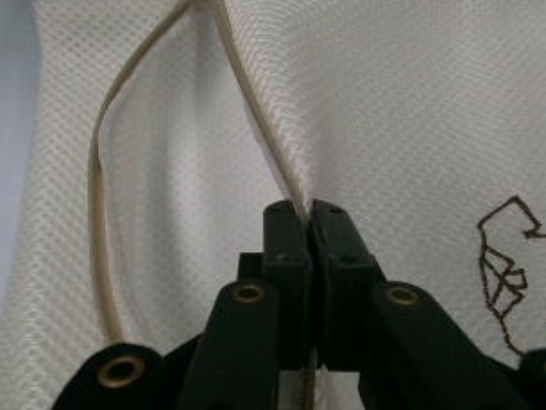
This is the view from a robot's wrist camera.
the small brown outline drawing at column 545, row 274 depth from viewpoint = 150 mm
the point at column 283, row 337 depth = 77 mm
far object the point at column 520, row 251 vs the point at column 85, row 310 = the point at column 520, row 251
measured distance the small brown outline drawing at column 545, row 274 to the point at column 90, row 47 = 215 mm
est. distance the point at column 520, row 251 to the point at column 283, row 337 = 121 mm
camera depth of the point at column 301, row 140 = 129 mm
depth gap the point at column 90, row 47 vs the point at column 58, row 224 = 31 mm
the point at column 179, row 357 camera distance = 64 mm
